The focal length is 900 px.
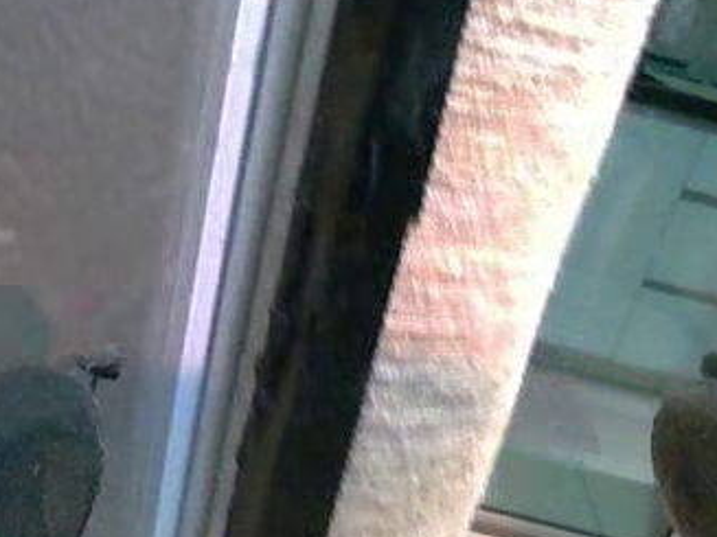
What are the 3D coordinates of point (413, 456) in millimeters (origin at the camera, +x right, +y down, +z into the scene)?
(7, 24, 113)

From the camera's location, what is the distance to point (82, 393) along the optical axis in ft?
0.307

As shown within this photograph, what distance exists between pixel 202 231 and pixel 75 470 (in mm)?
29

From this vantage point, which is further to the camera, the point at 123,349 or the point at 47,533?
the point at 123,349

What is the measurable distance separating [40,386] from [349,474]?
4.1cm

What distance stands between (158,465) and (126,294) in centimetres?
2.3

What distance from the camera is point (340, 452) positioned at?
103 millimetres

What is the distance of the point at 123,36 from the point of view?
0.309ft

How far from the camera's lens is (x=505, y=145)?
9.7 cm

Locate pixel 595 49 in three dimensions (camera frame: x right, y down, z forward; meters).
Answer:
(0.025, -0.023, 0.098)

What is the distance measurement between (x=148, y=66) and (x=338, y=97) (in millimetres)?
22

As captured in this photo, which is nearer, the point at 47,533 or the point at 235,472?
the point at 47,533

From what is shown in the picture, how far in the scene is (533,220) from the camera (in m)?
0.105

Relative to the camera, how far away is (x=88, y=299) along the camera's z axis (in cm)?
10.7

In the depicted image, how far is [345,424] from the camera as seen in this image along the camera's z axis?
0.103 metres

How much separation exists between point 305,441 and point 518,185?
0.038 m

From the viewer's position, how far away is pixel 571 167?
10.5cm

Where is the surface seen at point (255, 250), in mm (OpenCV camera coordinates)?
(-11, -2, 97)

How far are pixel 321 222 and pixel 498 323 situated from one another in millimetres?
28

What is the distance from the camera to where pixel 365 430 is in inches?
4.29

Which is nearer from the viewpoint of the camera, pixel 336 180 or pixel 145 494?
pixel 336 180
